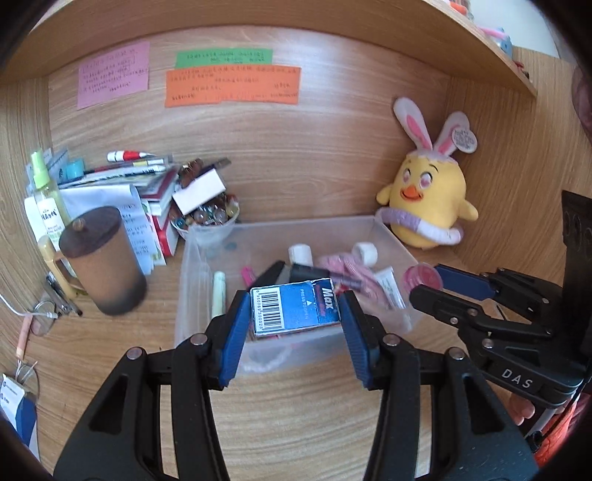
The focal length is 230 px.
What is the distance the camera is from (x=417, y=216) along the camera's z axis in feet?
1.064

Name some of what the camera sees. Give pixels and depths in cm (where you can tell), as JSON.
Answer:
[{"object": "yellow plush chick", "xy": [429, 196], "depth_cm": 31.7}, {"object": "jar", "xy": [423, 276], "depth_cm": 14.9}, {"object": "spray bottle", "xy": [46, 200]}, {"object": "clear plastic bin", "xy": [192, 266]}, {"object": "small blue box", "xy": [295, 308], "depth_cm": 11.7}, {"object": "brown lidded mug", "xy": [102, 259], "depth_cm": 17.0}]

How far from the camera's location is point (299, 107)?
32.0 cm

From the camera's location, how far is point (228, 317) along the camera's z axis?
0.092 m

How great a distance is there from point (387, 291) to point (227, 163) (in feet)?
0.992

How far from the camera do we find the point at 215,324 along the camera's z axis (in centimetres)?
8.8

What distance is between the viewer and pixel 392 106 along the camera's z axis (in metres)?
0.343

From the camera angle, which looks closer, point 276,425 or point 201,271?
point 276,425

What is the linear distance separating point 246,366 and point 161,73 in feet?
1.299

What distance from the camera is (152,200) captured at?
23.6 centimetres

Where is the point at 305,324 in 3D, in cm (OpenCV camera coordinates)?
(0.5, 4.5, 11.3)

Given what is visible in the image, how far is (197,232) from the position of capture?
0.837ft

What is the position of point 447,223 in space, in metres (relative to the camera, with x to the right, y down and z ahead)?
(0.252, -0.025, 0.316)

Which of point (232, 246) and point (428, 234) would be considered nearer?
point (232, 246)

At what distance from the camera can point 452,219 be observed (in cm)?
31.5

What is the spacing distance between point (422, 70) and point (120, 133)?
0.556m

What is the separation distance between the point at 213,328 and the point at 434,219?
35.2 cm
